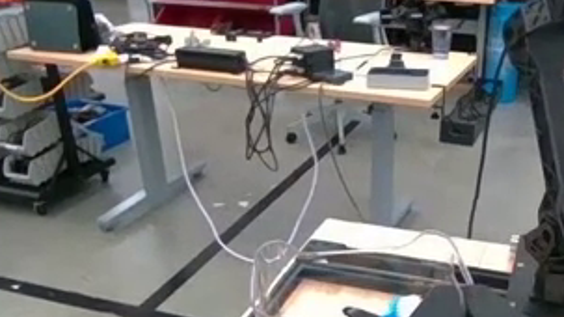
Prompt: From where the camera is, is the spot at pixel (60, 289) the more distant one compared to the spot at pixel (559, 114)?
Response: yep

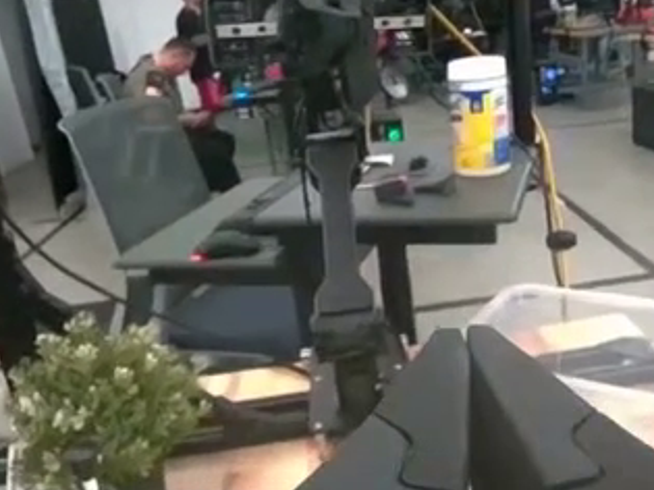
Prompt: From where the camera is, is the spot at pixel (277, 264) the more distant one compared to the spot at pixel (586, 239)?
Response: nope

